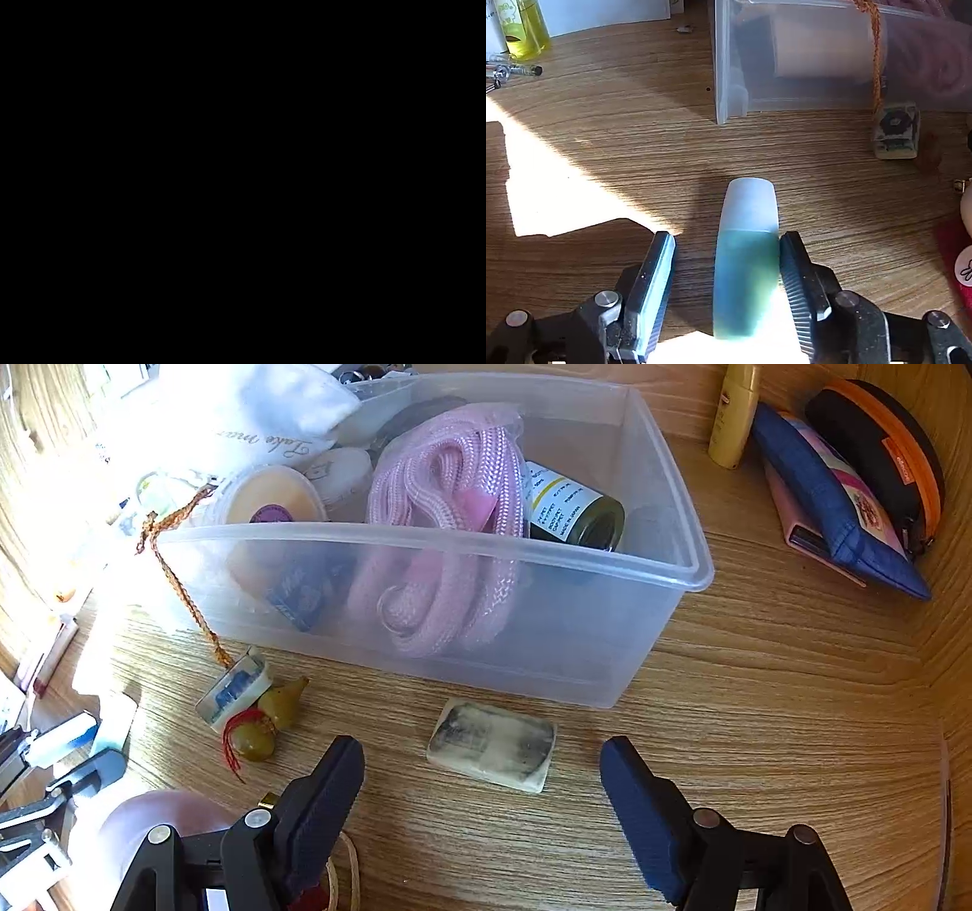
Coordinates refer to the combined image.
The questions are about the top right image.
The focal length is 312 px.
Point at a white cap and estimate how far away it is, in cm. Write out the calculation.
Location: (749, 207)
Endpoints: (723, 203), (777, 206)
Span in pixels = √((777 − 723)² + (206 − 203)²) = 54 px
Actual span ≈ 2.1 cm
Depth = focal length × actual span ÷ span in pixels = 312 × 2.1 ÷ 54 = 12.1 cm
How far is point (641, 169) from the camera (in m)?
0.156
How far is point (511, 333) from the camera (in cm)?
5.6
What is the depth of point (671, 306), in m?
0.113
